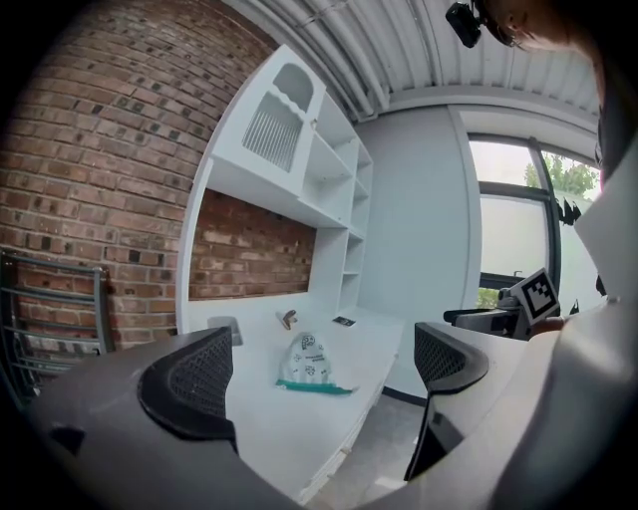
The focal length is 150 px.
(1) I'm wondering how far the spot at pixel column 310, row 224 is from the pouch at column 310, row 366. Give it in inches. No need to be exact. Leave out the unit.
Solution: 29
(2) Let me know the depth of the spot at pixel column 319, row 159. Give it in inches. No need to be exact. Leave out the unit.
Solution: 29
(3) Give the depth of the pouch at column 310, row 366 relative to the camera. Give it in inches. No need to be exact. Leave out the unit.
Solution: 13
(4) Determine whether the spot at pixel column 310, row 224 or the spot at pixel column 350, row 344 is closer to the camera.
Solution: spot at pixel column 350, row 344
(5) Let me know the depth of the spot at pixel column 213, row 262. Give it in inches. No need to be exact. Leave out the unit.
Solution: 22
